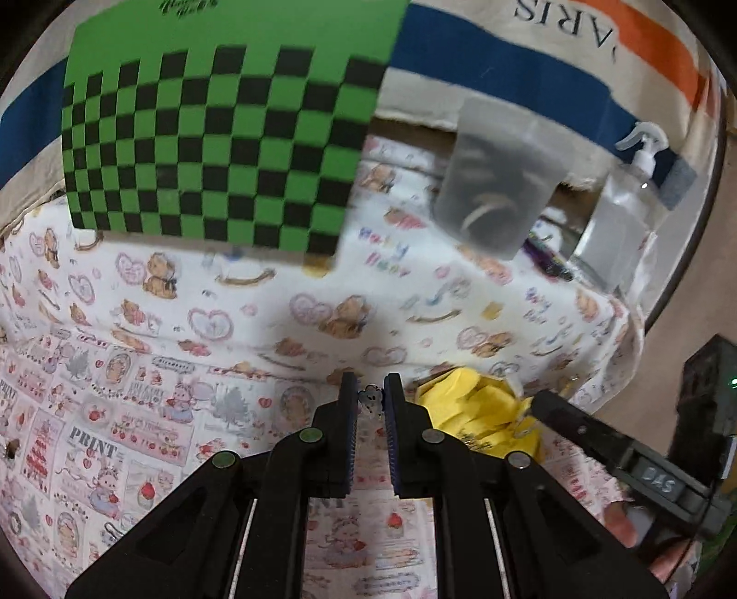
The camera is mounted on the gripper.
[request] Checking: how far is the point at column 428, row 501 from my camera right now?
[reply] 17.3 cm
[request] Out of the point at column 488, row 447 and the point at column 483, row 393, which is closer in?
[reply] the point at column 488, row 447
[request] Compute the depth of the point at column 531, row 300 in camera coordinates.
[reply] 18.8 cm
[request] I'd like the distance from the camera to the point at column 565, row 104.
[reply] 15.2 cm
